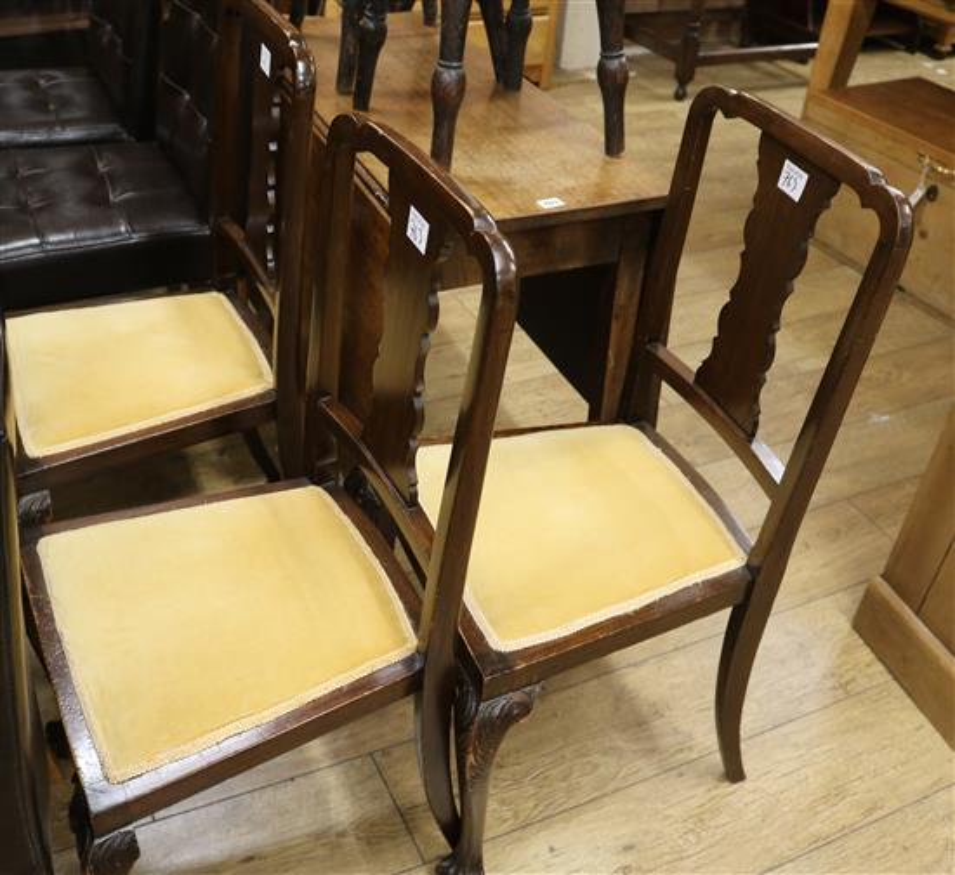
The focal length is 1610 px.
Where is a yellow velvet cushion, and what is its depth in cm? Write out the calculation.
Pixel: (216, 618)
Endpoints: (66, 653), (386, 580)
Size in the image = √((386 − 66)² + (653 − 580)²) = 328 px
Actual size ≈ 42.1 cm
Depth = focal length × actual size ÷ size in the image = 1610 × 42.1 ÷ 328 = 206.6 cm
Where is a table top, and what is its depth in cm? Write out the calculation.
Pixel: (495, 134)
Endpoints: (308, 40), (658, 207)
Size in the image = √((658 − 308)² + (207 − 40)²) = 388 px
Actual size ≈ 64.7 cm
Depth = focal length × actual size ÷ size in the image = 1610 × 64.7 ÷ 388 = 268.5 cm
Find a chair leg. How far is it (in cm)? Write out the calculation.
Pixel: (737, 683)
Endpoints: (726, 776), (745, 601)
Size in the image = √((745 − 726)² + (776 − 601)²) = 176 px
Actual size ≈ 25.8 cm
Depth = focal length × actual size ÷ size in the image = 1610 × 25.8 ÷ 176 = 236.0 cm
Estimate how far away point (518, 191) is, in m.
2.52
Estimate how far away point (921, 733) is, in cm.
264.0
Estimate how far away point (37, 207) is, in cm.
284.8
